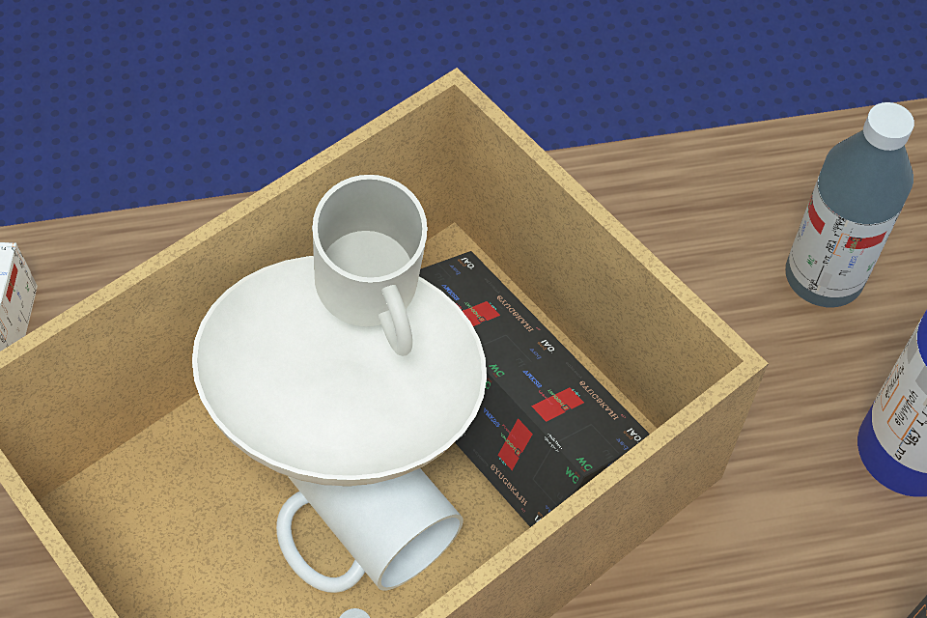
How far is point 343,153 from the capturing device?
91.5 centimetres

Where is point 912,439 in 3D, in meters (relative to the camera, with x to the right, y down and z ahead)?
(0.298, 0.087, 0.914)

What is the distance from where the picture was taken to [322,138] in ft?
6.531

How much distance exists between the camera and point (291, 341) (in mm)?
934

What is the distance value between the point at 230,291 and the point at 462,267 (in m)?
0.171

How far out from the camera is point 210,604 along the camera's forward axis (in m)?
0.928

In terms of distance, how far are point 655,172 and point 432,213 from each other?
0.639 ft

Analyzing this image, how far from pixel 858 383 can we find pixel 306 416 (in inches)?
16.30

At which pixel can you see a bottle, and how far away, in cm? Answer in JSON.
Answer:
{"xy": [853, 210], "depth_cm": 94.7}

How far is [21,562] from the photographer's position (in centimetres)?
94.6

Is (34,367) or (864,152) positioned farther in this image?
(864,152)

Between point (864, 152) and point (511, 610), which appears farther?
point (864, 152)

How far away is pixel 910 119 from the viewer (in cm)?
90.8

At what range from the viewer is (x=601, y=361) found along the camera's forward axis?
1.011 m

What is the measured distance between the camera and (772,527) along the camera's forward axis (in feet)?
3.154

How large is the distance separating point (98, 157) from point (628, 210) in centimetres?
109.8

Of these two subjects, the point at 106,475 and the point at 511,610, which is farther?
the point at 106,475

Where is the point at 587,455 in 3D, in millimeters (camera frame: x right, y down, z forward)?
(80, 94, 889)
